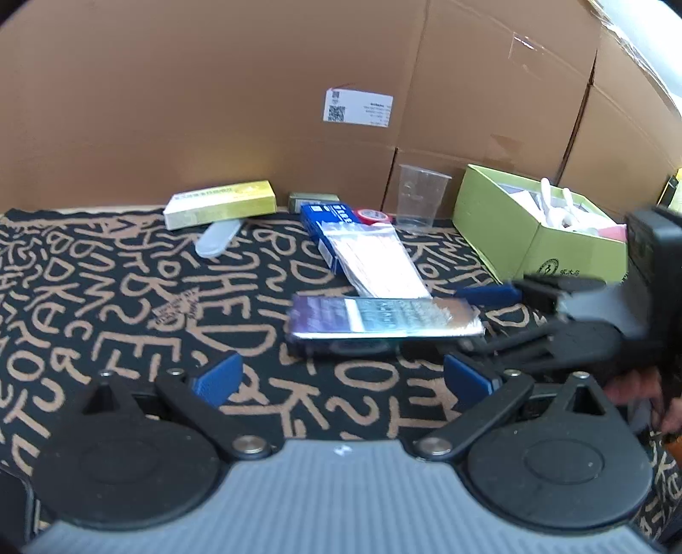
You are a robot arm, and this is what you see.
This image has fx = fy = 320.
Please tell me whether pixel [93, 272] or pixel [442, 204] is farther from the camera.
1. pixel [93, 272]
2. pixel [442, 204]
2
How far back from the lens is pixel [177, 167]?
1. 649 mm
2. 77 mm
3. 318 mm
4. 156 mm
3
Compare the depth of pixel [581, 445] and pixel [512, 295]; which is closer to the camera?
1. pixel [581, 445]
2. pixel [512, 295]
1
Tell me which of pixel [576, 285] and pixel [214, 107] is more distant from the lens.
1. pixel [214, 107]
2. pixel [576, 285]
1
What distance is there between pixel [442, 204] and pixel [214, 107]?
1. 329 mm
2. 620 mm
1
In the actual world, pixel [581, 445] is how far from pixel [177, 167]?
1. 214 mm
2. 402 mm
2
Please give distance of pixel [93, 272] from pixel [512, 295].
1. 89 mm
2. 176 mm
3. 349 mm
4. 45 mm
3
